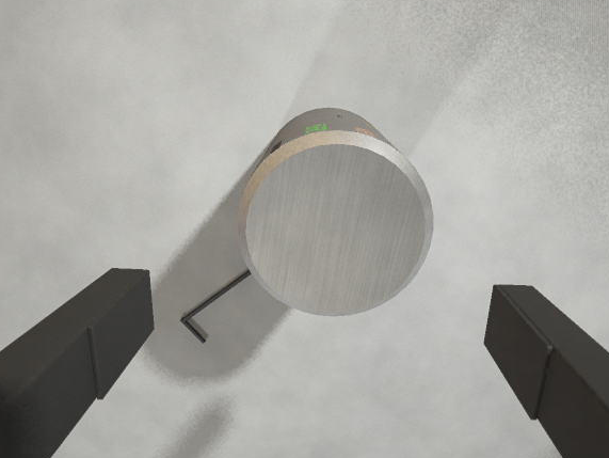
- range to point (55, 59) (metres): 0.25
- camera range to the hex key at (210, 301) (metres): 0.30
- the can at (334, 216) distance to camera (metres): 0.16
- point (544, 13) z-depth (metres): 0.24
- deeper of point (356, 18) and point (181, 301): point (181, 301)
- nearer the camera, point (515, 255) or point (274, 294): point (274, 294)
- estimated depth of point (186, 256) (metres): 0.29
